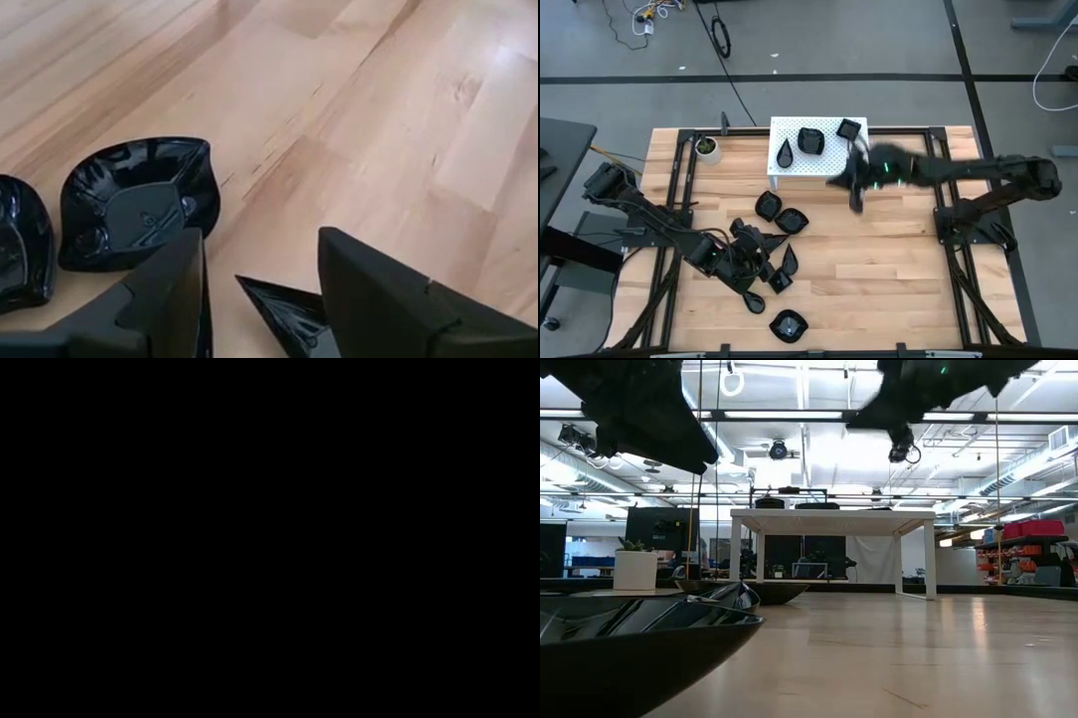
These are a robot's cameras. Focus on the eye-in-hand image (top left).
Prompt: The pointed black plate @ <289, 330> — how far ahead of the fingertips along the approach axis? Round it.
Response: Around 8 centimetres.

Prompt: Give the two-axis move, ignoring depth, that centers the gripper on the pointed black plate @ <289, 330>. Round it.
Response: 2 centimetres to the right and 9 centimetres down.

